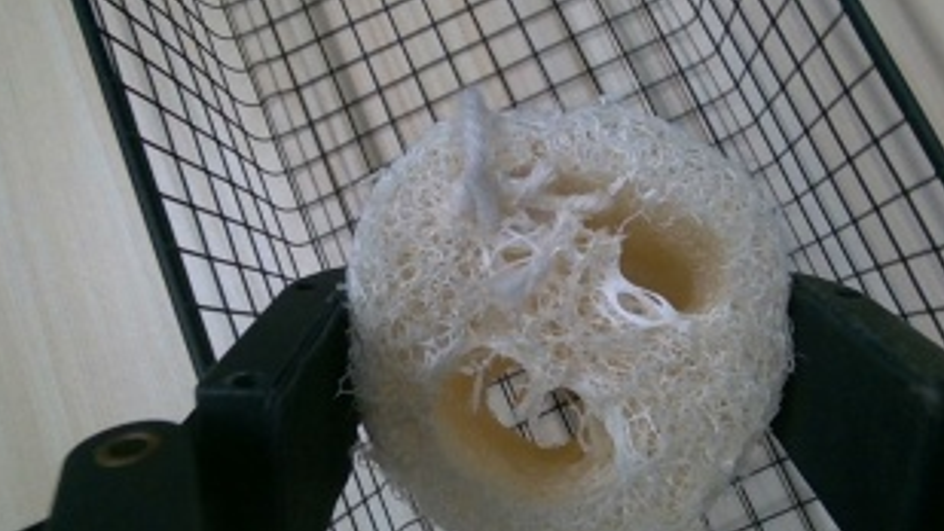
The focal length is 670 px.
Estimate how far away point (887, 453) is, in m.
0.070
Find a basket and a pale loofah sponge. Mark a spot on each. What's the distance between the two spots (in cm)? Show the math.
Basket: at (297, 19), depth ≈ 22.8 cm
Pale loofah sponge: at (569, 267), depth ≈ 7.3 cm
Difference across the image ≈ 11.4 cm
Depth difference = 22.8 − 7.3 = 15.5 cm
Distance = √(difference across the image² + depth difference²) = √(11.4² + 15.5²) = 19.2 cm
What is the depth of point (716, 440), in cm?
7.4
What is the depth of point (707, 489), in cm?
7.4
